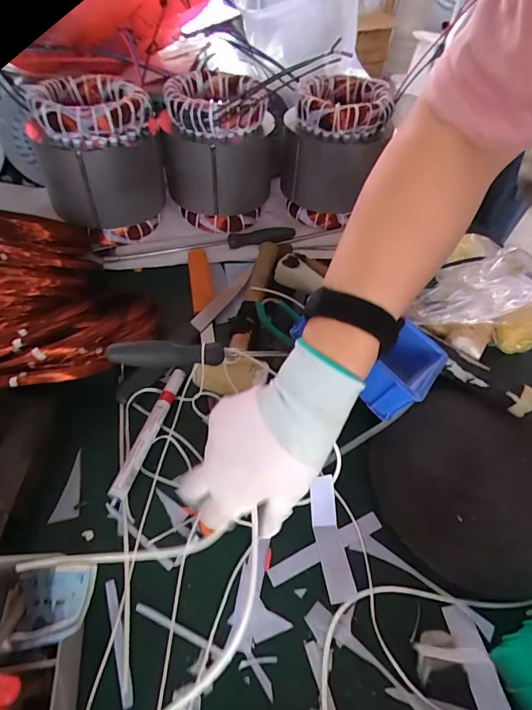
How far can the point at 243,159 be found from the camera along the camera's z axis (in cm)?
54.8

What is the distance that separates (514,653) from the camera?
0.915 ft

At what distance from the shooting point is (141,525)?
0.34 metres

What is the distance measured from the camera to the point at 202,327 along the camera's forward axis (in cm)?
48.3

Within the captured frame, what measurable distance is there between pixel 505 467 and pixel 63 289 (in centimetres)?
49.1

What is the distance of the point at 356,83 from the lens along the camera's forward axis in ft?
1.91

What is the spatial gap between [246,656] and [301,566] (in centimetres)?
7.4

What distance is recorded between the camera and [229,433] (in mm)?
286

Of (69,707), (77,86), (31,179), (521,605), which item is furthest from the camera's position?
(31,179)

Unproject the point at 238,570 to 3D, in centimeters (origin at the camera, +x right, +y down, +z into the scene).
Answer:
(-2.3, 17.5, 32.4)

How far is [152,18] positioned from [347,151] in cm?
38.7

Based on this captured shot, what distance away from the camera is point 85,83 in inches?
20.43

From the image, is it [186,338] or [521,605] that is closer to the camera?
[521,605]

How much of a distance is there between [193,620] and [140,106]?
54.5cm

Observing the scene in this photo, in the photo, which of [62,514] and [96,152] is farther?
[96,152]

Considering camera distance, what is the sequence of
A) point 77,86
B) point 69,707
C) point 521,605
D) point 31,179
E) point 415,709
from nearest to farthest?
point 69,707, point 415,709, point 521,605, point 77,86, point 31,179

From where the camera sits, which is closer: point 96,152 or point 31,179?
point 96,152

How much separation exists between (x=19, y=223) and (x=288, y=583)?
0.48 m

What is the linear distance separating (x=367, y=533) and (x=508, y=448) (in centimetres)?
17.7

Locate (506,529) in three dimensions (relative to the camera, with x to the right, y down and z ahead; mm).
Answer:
(214, 156, 355)

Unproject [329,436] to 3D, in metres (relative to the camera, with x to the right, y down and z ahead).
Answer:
(0.046, 0.058, 0.287)

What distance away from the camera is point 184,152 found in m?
0.53

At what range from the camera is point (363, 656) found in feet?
0.97
